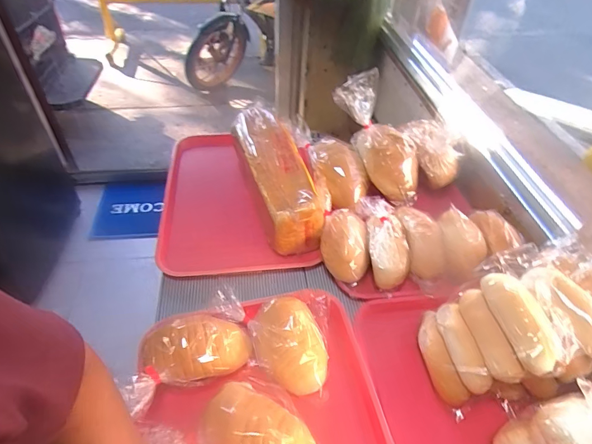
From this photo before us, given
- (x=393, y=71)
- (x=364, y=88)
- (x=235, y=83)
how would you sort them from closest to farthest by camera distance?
(x=364, y=88)
(x=393, y=71)
(x=235, y=83)

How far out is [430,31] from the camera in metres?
0.93

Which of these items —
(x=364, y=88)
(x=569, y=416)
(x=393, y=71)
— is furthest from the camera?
(x=393, y=71)

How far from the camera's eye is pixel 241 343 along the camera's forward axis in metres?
0.53

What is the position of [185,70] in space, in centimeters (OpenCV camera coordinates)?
(-74.5, -101.9, 258.7)

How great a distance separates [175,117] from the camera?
2376 mm

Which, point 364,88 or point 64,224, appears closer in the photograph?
point 364,88

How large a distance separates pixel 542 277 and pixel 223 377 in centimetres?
42.5

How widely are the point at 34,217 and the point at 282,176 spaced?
5.003 feet

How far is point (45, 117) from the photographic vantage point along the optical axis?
1597 millimetres

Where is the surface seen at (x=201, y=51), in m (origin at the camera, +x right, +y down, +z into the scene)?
(-0.594, -1.075, 2.417)

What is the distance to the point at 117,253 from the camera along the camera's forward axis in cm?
157.4

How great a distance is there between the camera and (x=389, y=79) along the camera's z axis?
1110mm

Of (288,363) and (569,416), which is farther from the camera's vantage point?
(288,363)

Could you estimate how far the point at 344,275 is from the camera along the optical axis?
60.8 cm

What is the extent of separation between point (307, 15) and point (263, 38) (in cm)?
136.9

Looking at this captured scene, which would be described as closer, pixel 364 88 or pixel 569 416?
pixel 569 416

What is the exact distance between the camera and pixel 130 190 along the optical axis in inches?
68.54

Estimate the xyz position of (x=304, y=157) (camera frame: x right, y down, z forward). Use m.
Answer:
(0.020, -0.139, 0.834)

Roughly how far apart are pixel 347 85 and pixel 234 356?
1.658 ft

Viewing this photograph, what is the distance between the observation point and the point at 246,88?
2539 millimetres

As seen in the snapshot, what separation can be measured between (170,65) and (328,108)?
1.56m

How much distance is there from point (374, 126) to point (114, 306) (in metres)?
1.17
